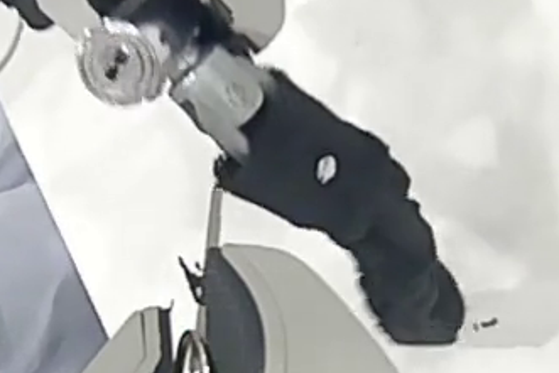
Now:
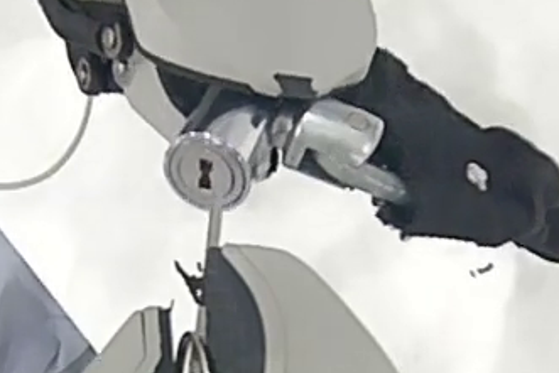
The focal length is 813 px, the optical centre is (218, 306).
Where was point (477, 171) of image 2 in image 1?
[329, 165]
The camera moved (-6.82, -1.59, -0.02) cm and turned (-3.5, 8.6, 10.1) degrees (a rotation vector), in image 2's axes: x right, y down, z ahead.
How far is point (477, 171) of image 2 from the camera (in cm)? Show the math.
In image 1: (329, 165)
Lens distortion: small
Corrected for the turn = (329, 165) rotated by (3.5, -8.6, -10.1) degrees = (177, 108)
Shift in x = 177 - 477 = -300 px
Pixels from centre = 177 - 218 = -41 px
Depth = (focal length * move right - pixels from centre * move ahead) / shift = (813 * (-6.82) - (-41) * (-0.02)) / (-300) = (-5544.66 - 0.82) / (-300) = -5545.48 / (-300) = 18.5 cm
